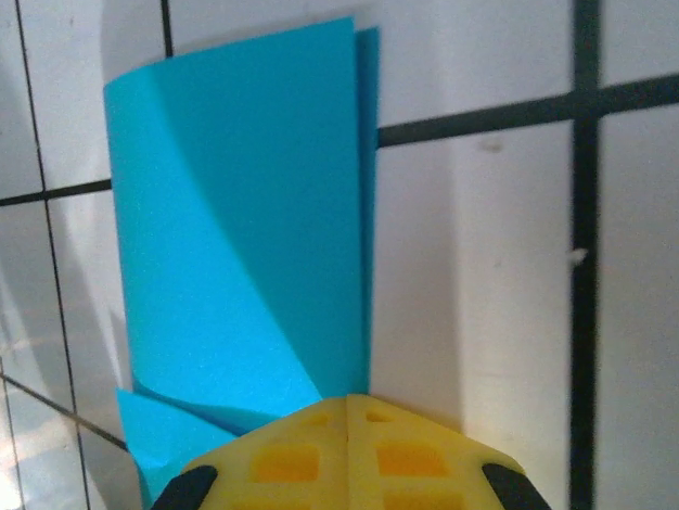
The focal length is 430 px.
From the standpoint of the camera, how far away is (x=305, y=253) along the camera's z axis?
3.59 inches

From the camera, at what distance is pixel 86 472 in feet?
0.63

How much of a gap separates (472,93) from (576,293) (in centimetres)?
3.6

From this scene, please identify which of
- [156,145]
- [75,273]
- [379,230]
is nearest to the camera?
[379,230]

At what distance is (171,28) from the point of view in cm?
11.5

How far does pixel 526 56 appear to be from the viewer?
2.59 inches

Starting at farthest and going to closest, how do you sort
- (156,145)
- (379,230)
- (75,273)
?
(75,273) > (156,145) > (379,230)

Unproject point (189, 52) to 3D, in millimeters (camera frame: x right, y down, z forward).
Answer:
(-40, -53, 112)

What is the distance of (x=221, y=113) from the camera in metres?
0.10

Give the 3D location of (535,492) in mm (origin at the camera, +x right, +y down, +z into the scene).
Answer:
(26, 31, 56)

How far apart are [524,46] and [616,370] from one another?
0.167 feet

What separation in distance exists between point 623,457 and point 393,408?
0.04 m

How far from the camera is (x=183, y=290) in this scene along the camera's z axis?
0.385ft

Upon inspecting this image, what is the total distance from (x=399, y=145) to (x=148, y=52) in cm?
8.8

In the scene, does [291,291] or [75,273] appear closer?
[291,291]

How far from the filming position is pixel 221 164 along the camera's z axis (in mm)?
101

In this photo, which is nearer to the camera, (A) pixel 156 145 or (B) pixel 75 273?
(A) pixel 156 145

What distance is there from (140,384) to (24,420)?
152mm

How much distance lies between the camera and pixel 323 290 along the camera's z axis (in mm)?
90

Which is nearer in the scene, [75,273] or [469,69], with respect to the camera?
[469,69]

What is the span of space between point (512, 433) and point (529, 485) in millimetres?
17

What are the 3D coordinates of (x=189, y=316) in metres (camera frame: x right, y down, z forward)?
(-0.042, 0.017, 0.118)

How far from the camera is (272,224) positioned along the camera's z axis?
0.311ft
